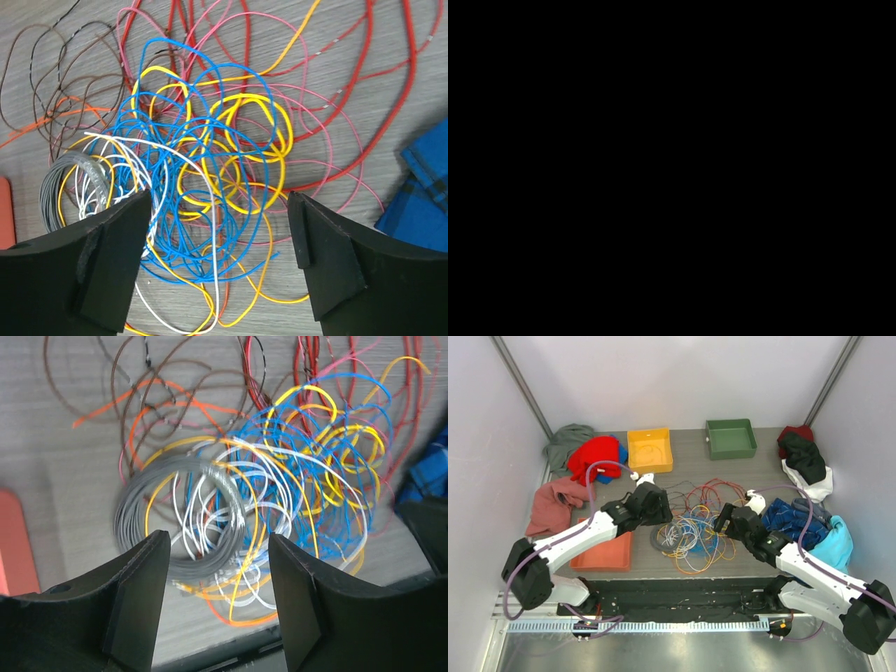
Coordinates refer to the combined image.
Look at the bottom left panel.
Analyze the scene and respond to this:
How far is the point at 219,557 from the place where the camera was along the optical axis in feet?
0.87

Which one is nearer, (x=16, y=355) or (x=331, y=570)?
(x=331, y=570)

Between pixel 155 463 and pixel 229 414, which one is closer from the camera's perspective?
pixel 155 463

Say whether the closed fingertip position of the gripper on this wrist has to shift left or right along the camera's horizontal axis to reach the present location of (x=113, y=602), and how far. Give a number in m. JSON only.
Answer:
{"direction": "left", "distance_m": 0.026}

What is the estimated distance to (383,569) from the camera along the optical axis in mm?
392

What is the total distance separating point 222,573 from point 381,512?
9.31 inches

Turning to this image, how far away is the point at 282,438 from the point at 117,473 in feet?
0.54

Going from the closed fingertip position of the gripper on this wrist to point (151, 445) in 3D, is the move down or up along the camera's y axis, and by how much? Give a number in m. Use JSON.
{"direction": "up", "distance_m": 0.071}

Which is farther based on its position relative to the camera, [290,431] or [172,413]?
[290,431]

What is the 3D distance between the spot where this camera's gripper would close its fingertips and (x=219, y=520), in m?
0.12

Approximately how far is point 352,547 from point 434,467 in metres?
0.15

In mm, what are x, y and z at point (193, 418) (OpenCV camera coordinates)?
(-28, -79, 250)

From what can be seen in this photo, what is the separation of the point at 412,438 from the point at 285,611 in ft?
1.19

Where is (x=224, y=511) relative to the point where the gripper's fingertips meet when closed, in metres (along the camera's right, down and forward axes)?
(0.003, -0.012, 0.119)

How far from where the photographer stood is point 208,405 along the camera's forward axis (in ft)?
0.83

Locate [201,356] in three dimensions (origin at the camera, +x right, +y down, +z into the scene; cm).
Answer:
(-2.0, -13.2, 24.3)

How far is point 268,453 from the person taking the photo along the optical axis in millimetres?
273

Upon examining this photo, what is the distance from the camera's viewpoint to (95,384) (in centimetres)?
21.7

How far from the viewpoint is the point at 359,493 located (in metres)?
0.34

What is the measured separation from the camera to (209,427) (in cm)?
25.7

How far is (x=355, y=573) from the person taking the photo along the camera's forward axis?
1.219 ft

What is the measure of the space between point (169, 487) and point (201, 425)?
0.06m

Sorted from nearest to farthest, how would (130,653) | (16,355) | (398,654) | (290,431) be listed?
(398,654) → (130,653) → (16,355) → (290,431)

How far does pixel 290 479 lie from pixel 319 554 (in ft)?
0.37

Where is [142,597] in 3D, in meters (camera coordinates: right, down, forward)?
(-0.029, 0.033, 0.097)

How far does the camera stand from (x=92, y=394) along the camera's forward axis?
0.22 meters

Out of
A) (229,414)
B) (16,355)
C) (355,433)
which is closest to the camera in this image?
(16,355)
